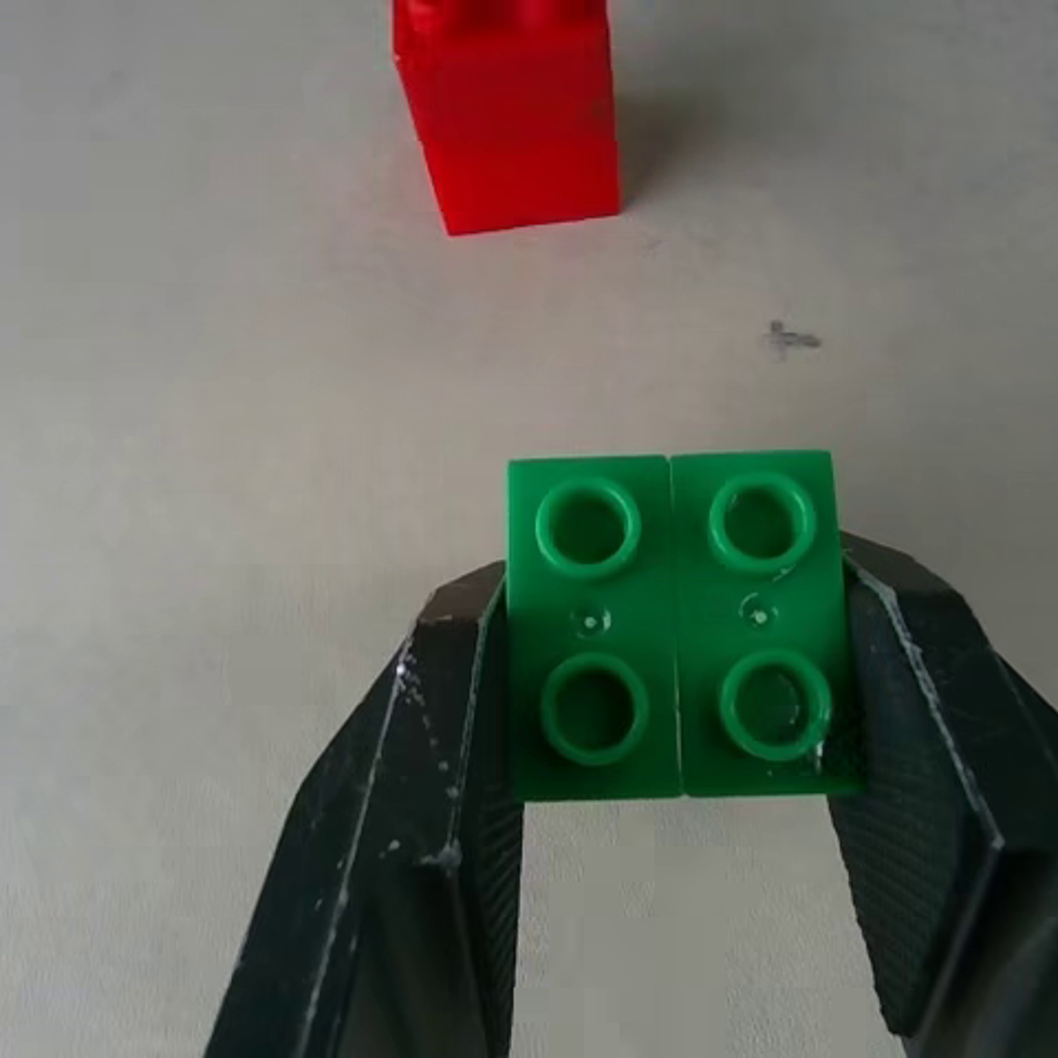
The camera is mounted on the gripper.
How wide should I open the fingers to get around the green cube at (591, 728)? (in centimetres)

~1.6 cm

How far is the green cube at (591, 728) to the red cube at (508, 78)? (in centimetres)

~10.0 cm

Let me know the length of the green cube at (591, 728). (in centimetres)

~3.3 cm

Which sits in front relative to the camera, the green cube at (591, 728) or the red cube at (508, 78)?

The green cube

